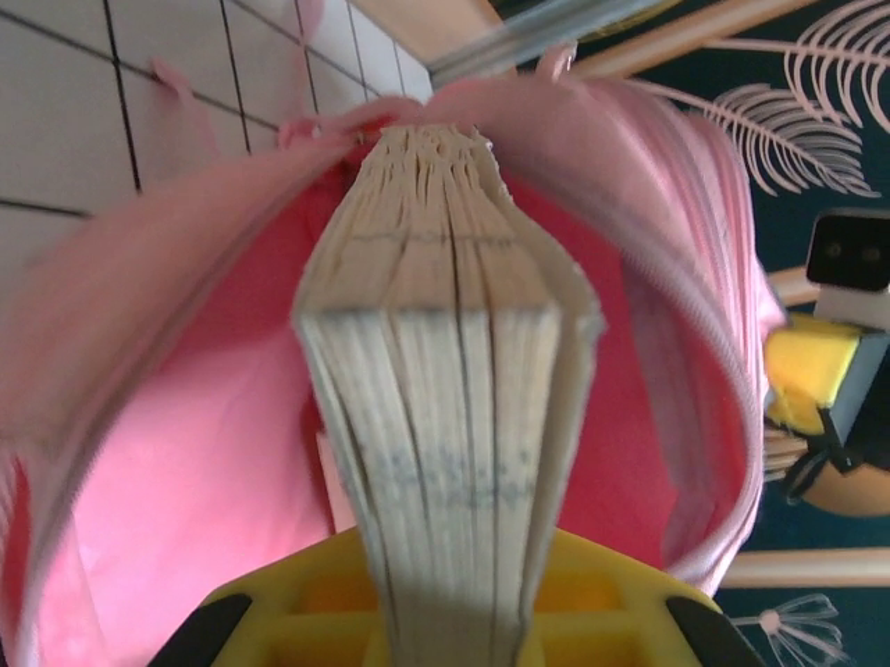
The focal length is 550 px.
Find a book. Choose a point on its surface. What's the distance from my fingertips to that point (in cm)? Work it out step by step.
Where the fingertips would meet: pixel (450, 536), depth ≈ 9.4 cm
Book: pixel (449, 323), depth ≈ 4.9 cm
Ahead = object depth − fingertip depth = 4.9 − 9.4 = -4.5 cm
Right of the fingertips ≈ -0.1 cm
Down from the fingertips ≈ -3.5 cm
Straight-line distance = √(ahead² + right² + down²) = √((-4.5)² + (-0.1)² + (-3.5)²) = 5.7 cm
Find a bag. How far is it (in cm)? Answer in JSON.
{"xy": [162, 475], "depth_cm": 28.1}
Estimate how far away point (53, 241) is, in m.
0.27
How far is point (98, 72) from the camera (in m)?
0.31
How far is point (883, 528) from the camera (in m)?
0.61
